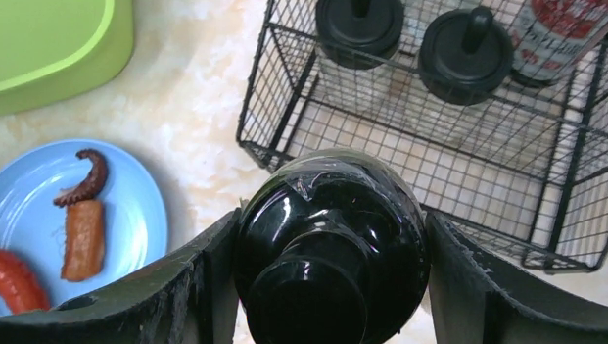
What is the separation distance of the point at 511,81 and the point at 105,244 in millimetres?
417

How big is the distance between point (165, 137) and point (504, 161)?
337mm

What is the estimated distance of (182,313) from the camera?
89mm

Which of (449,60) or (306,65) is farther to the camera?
(306,65)

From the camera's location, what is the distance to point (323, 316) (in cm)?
9.9

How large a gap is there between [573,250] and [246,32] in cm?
39.0

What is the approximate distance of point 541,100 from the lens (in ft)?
1.275

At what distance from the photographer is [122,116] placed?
18.04 inches

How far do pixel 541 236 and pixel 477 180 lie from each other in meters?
0.076

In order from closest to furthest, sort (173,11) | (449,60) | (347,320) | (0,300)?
1. (347,320)
2. (449,60)
3. (0,300)
4. (173,11)

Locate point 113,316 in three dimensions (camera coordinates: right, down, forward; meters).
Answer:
(-0.028, 0.021, 0.066)

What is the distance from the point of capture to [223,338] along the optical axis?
118mm

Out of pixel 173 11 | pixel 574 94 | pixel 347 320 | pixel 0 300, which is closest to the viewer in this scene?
pixel 347 320

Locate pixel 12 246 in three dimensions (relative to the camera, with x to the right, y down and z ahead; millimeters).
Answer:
(-277, 71, 433)

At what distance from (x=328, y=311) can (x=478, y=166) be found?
33.4 cm

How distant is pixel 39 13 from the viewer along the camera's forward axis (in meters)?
0.503

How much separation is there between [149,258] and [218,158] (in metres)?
0.112

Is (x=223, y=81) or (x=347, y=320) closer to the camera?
(x=347, y=320)

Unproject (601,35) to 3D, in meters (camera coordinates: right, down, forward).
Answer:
(0.211, -0.097, 0.276)

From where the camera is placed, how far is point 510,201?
1.238 feet

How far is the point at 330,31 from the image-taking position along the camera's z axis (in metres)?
0.284

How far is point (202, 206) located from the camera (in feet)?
1.384

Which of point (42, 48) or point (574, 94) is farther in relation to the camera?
point (42, 48)
